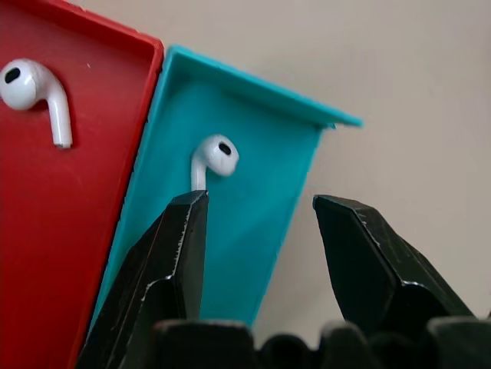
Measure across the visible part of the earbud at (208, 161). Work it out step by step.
True size ≈ 2.1 cm
Endpoints: (190, 172), (235, 147)
Size in the image = √((235 − 190)² + (172 − 147)²) = 51 px
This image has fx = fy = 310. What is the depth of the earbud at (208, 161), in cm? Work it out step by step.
Depth = focal length × true size ÷ size in the image = 310 × 2.1 ÷ 51 = 12.8 cm
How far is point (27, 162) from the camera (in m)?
0.114
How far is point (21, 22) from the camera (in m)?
0.106
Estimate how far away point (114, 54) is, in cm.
11.4
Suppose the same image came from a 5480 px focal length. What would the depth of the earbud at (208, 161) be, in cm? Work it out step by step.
Depth = focal length × true size ÷ size in the image = 5480 × 2.1 ÷ 51 = 225.6 cm
